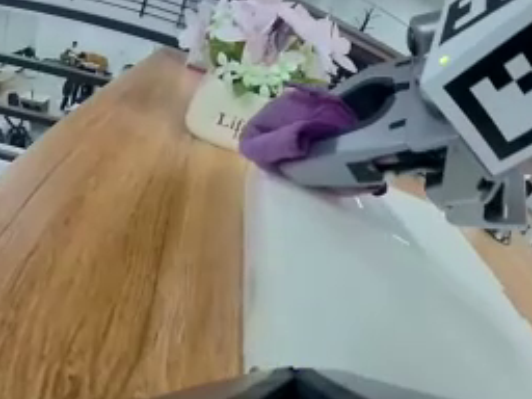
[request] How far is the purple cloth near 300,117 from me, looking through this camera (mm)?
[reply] About 211 mm.
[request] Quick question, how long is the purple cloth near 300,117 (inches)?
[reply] Maybe 3.0 in.
